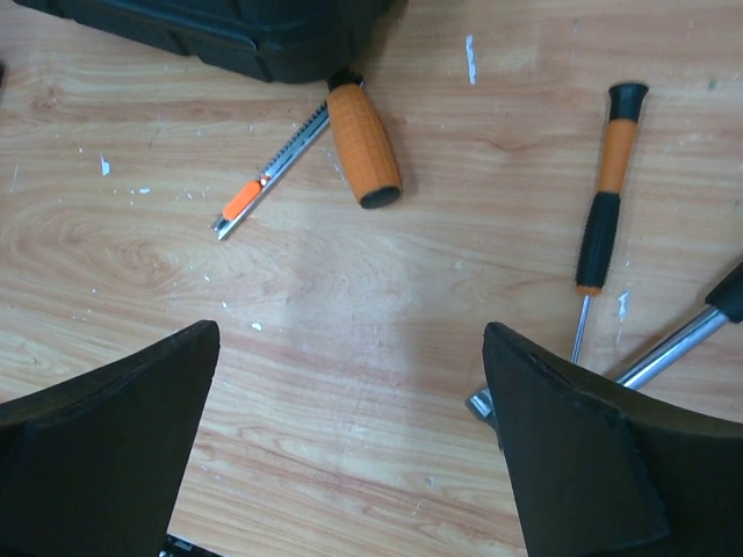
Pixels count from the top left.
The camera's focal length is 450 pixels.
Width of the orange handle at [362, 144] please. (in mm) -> 26mm
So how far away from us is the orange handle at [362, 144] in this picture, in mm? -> 222mm
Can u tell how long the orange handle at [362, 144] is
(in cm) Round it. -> 7cm
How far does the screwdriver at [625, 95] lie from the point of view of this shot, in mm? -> 194mm
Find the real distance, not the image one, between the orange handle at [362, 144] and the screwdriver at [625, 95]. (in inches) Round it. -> 5in
